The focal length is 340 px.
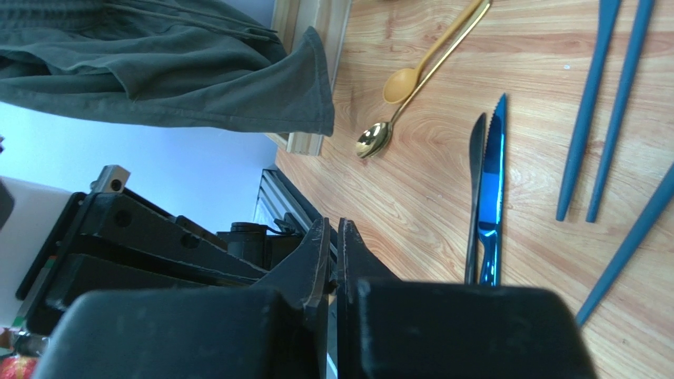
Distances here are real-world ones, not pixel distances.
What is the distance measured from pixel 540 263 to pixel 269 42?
0.50m

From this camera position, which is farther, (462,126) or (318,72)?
(318,72)

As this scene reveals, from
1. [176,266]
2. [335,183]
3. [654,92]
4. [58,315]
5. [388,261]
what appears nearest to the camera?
[58,315]

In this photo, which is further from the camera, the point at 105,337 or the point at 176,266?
the point at 176,266

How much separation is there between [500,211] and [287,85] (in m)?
0.29

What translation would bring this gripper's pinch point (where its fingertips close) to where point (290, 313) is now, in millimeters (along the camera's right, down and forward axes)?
(-5, -1, -107)

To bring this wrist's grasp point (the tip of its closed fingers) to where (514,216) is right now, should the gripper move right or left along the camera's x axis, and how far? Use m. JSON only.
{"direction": "right", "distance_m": 0.139}

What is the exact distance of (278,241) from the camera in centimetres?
53.8

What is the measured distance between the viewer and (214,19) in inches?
21.00

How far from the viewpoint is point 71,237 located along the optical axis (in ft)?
0.47

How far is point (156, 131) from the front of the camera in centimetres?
70.0

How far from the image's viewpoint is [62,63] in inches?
13.05

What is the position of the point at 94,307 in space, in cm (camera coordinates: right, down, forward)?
(-2.4, 1.2, 3.4)

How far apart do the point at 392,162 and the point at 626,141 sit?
222 millimetres

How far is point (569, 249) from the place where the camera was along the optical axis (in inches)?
8.75

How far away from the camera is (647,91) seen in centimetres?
19.2

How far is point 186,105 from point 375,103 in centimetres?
22.5

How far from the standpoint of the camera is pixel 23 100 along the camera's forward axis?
1.053 feet

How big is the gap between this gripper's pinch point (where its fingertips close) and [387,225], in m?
0.26

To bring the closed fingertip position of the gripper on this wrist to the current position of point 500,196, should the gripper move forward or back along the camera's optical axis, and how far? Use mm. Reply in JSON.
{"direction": "forward", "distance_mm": 116}

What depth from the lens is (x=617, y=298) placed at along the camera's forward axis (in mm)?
198

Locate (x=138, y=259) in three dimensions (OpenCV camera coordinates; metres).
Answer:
(-0.090, 0.033, 0.156)

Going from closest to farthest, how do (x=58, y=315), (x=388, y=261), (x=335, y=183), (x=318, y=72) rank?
(x=58, y=315) < (x=388, y=261) < (x=318, y=72) < (x=335, y=183)

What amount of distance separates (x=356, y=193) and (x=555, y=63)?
27.1cm

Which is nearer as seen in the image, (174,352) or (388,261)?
(174,352)

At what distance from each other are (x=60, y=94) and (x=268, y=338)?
41.1 cm

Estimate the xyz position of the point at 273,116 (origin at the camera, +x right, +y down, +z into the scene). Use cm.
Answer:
(-7.2, -8.9, 41.7)
